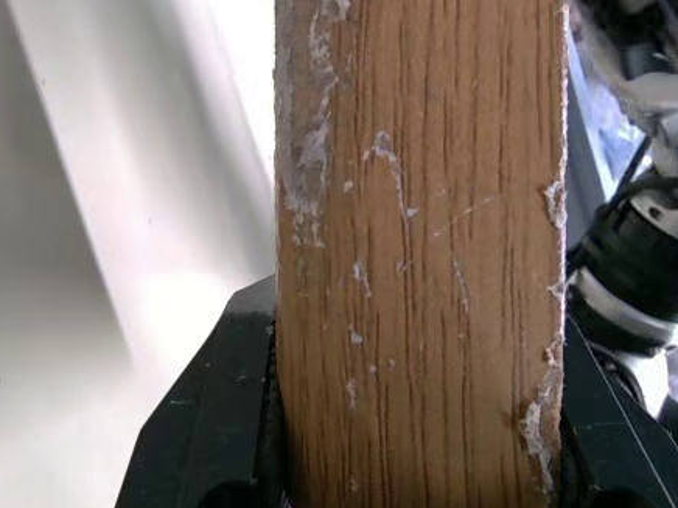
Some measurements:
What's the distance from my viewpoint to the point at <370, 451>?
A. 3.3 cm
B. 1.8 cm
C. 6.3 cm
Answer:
C
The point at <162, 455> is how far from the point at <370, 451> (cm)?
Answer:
2.1 cm.
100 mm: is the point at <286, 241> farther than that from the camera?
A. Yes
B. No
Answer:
B
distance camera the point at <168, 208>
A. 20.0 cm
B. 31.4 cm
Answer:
A
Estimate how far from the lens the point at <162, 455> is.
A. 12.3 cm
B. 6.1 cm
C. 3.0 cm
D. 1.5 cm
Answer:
B
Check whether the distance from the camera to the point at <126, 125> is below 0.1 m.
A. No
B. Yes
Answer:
A
